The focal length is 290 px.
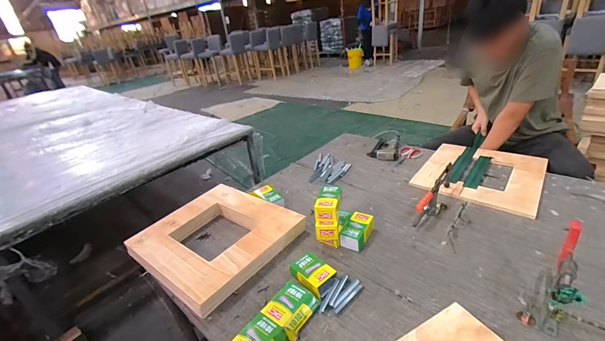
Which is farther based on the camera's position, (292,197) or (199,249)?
(292,197)

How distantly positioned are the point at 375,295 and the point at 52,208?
1264mm

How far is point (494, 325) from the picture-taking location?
2.084 ft

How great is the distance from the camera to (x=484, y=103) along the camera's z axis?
1439 mm

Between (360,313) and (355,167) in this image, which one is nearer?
(360,313)

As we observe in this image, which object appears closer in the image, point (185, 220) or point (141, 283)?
point (185, 220)

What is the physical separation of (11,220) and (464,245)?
1532 mm

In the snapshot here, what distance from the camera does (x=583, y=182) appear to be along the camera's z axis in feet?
3.385

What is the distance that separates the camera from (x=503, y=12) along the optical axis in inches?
41.72

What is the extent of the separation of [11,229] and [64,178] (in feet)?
1.199

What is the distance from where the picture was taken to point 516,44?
1151 mm

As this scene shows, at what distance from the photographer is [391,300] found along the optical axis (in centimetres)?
71.7

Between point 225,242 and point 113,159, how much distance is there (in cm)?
93.1

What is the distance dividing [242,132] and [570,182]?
1.432 m

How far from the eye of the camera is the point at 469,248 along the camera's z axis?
0.833 m

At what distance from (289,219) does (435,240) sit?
0.449 metres

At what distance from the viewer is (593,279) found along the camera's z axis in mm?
697

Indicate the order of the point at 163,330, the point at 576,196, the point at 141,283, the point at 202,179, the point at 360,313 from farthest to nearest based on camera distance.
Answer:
the point at 202,179 > the point at 141,283 > the point at 163,330 > the point at 576,196 > the point at 360,313

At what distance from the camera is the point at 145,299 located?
1.498m

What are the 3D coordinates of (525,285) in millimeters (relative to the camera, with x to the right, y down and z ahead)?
(542, 280, 708)

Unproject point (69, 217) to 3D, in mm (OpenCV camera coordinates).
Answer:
(-912, 183, 1141)

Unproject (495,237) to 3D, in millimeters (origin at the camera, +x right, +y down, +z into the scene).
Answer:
(571, 197, 860)

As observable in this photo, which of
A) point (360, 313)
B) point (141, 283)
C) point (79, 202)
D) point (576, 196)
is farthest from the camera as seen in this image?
point (141, 283)
